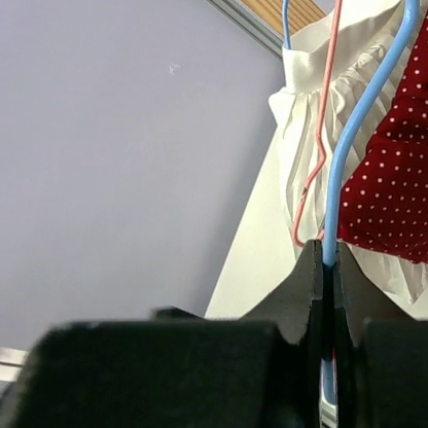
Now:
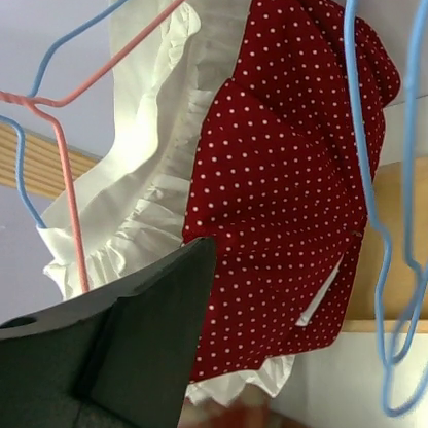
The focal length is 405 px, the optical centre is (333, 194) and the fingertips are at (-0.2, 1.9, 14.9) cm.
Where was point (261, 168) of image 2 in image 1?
out of view
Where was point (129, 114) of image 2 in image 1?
out of view
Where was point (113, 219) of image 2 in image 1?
[343, 62]
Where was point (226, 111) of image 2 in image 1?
out of view
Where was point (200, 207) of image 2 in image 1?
[421, 71]
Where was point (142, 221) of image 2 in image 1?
[361, 74]
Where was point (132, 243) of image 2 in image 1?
[351, 90]
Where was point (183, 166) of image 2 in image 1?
[404, 33]
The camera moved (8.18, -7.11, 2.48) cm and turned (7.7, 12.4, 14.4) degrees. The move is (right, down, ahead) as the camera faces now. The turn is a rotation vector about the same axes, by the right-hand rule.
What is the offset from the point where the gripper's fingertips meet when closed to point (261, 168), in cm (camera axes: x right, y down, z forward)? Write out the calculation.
In image 1: out of view, so can't triangulate
Depth ≈ 33.9 cm
Right of the camera = (x - centre x) · depth / focal length = (261 - 333) · 33.9 / 405 = -6.0 cm
Down from the camera = (y - centre y) · depth / focal length = (168 - 194) · 33.9 / 405 = -2.2 cm
From the fingertips = (right, down, depth) - fingertips = (-6.0, -2.2, 33.9) - (-0.2, 1.9, 14.9) = (-5.8, -4.1, 19.0) cm
Between the fingers? no
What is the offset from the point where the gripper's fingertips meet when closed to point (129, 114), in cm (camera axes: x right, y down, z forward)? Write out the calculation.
In image 1: out of view, so can't triangulate
Depth ≈ 33.8 cm
Right of the camera ≈ -17.3 cm
Down from the camera ≈ -6.8 cm
From the fingertips = (right, down, depth) - fingertips = (-17.3, -6.8, 33.8) - (-0.2, 1.9, 14.9) = (-17.1, -8.7, 18.9) cm
Between the fingers? no
